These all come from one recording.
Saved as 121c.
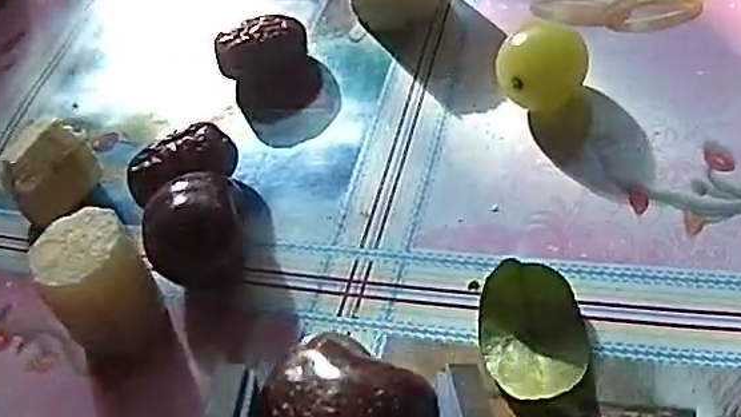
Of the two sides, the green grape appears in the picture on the right.
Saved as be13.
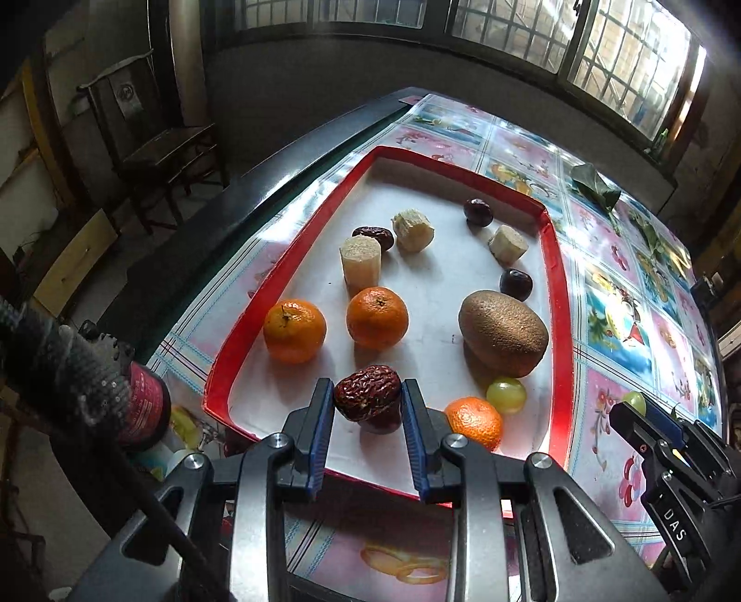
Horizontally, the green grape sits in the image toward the right.
